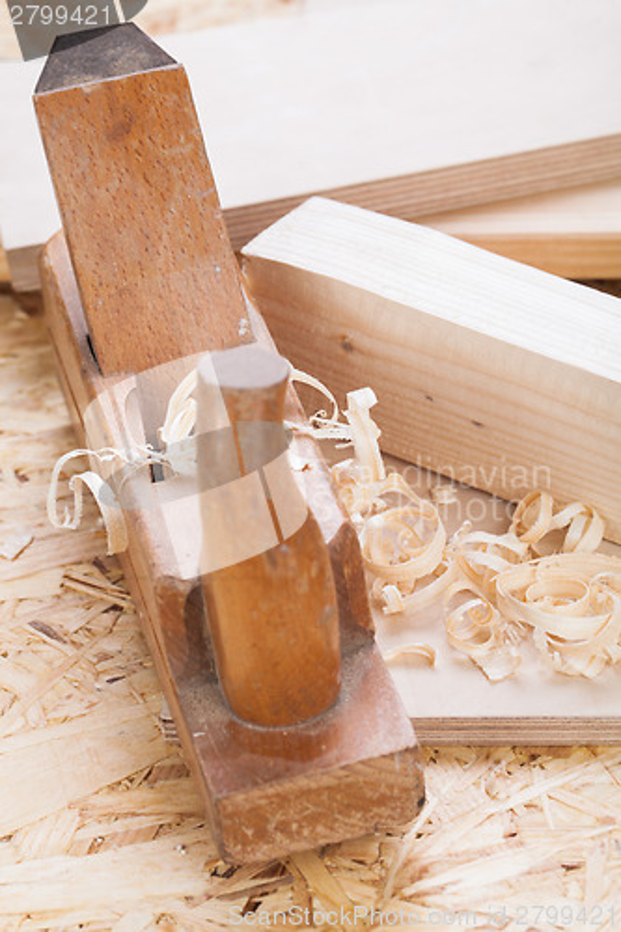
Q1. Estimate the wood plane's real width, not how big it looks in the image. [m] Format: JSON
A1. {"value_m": 0.058}

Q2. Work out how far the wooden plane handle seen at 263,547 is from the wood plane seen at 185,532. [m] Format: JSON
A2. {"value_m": 0.047}

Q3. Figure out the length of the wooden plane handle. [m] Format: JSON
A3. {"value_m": 0.101}

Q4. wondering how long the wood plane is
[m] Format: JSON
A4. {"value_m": 0.239}

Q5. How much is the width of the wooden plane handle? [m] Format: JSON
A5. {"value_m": 0.031}

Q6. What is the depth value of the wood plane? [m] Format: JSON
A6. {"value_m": 0.531}

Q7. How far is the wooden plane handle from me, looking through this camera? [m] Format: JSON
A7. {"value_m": 0.491}

